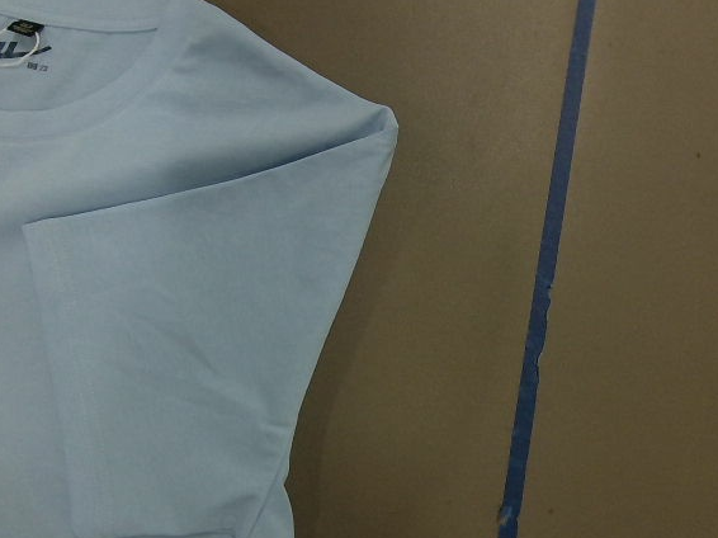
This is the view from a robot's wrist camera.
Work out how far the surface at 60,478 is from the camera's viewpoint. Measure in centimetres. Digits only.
32
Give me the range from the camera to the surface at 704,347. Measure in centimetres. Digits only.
32
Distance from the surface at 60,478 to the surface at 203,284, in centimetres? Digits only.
13
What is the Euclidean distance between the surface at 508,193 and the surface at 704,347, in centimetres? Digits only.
14
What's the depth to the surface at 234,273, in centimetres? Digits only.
33
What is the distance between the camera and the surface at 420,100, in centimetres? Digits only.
34
